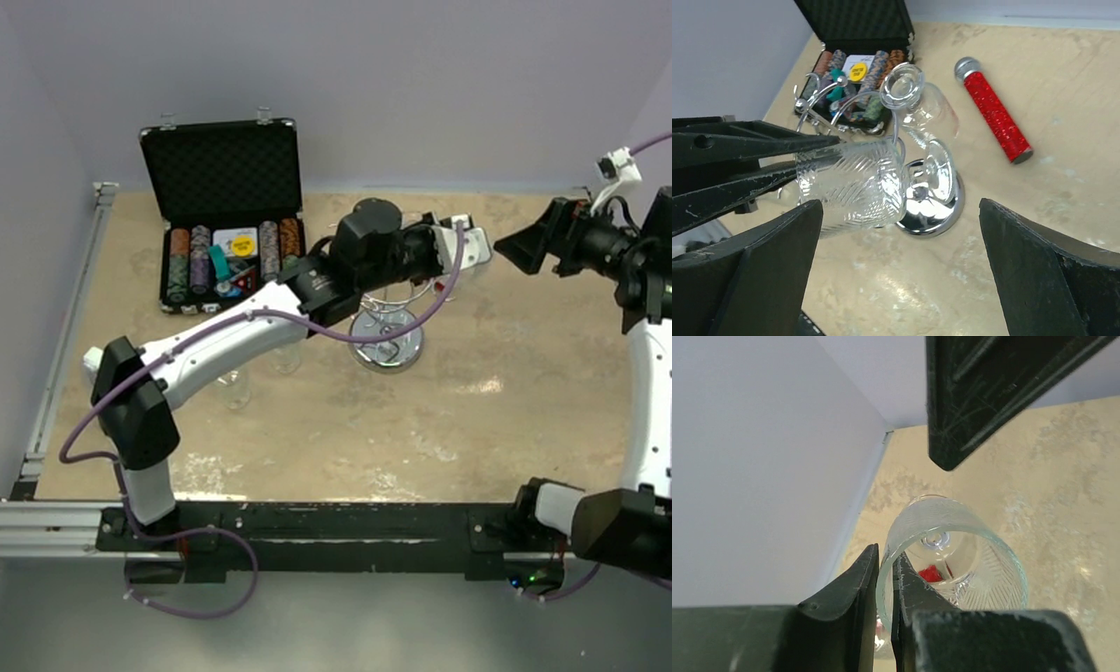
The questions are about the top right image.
Which side of the fingers is the red glitter tube @ (994, 108) on, and how far over?
a: 6 inches to the left
b: 6 inches to the right
Answer:
b: 6 inches to the right
Euclidean distance, fingertips → the rack @ (938, 210)?
a: 27 inches
b: 13 inches
c: 54 inches
d: 110 inches
Answer:
b: 13 inches
How far is the red glitter tube @ (994, 108) beyond where the jaws currently end, along the gripper axis?
a: 12 inches
b: 7 inches
Answer:
a: 12 inches
